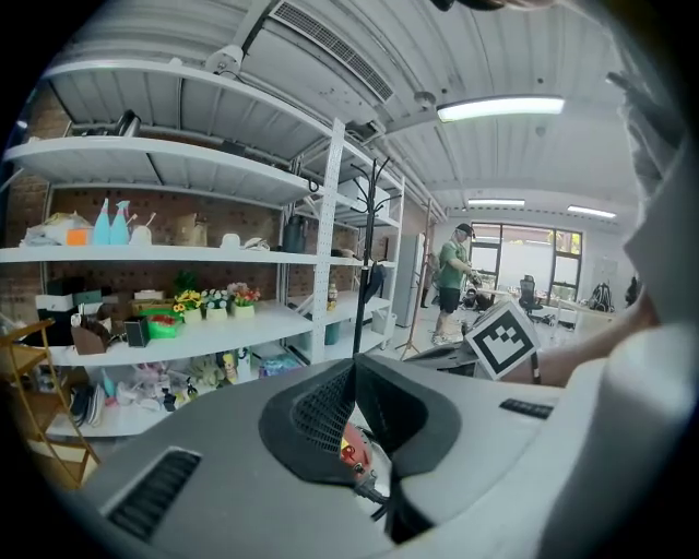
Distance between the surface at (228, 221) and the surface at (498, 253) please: around 6.06 meters
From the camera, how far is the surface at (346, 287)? around 2.20 meters
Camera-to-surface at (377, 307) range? around 1.60 meters
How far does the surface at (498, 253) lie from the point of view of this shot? around 3.94 meters
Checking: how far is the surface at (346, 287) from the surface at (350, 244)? around 0.58 meters
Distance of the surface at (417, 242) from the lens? around 2.36 meters
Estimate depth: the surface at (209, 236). around 0.98 meters
